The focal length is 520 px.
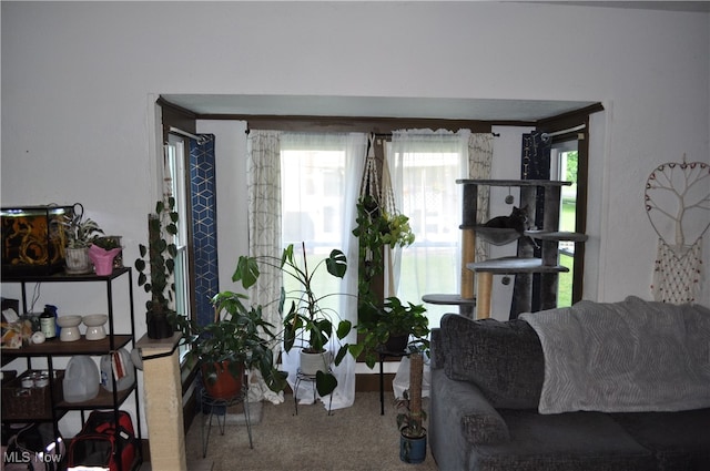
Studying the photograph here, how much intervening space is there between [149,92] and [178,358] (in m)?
1.44

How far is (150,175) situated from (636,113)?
2.81 meters

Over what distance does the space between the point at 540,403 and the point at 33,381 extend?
8.35 ft

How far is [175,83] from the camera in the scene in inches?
111

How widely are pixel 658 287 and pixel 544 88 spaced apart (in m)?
1.41

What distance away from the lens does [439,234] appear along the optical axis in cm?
400

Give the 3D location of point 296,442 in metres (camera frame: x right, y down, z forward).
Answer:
(-0.36, 1.30, 3.25)

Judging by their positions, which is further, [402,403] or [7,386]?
[402,403]

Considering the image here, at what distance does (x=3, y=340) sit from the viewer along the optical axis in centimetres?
247

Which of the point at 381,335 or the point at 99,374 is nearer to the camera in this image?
the point at 99,374

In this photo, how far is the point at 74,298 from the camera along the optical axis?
114 inches

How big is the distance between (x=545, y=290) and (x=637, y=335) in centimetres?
69

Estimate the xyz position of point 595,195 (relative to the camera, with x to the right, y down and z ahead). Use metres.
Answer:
(1.48, -0.25, 3.20)

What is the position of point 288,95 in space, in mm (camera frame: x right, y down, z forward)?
(-369, -781, 2908)

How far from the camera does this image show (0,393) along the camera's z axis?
8.26 ft

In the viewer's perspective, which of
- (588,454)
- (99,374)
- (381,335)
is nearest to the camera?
(588,454)

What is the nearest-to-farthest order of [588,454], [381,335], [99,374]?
[588,454], [99,374], [381,335]

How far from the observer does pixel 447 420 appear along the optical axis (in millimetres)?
2619

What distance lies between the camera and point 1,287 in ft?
9.20

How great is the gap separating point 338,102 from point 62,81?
4.96 ft

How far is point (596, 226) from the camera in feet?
10.5

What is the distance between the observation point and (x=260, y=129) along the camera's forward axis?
3.88 meters

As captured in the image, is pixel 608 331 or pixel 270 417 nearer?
pixel 608 331
